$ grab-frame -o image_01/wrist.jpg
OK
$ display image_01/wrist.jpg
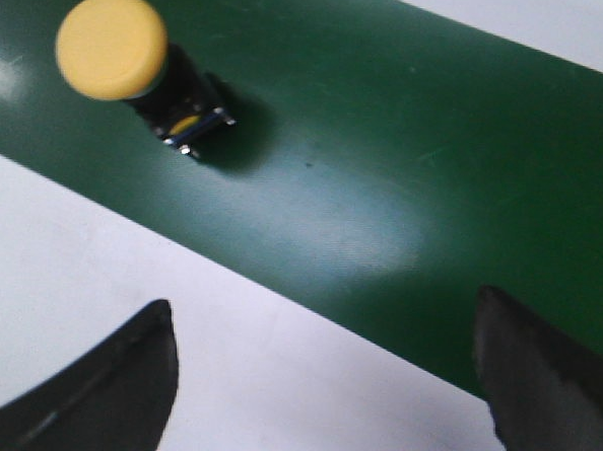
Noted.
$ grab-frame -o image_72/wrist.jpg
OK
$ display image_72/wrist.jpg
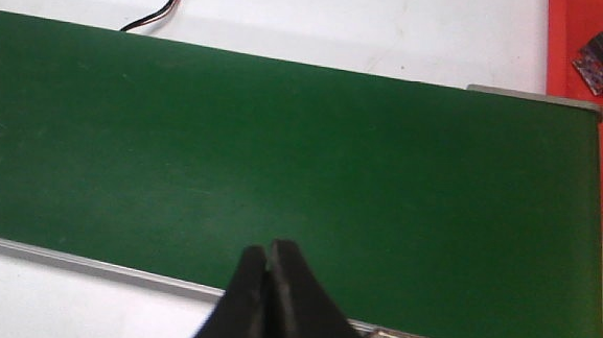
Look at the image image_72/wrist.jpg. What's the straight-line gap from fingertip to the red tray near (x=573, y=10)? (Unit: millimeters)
410 millimeters
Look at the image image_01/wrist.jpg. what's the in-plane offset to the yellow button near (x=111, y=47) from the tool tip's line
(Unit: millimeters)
70 millimeters left / 59 millimeters up
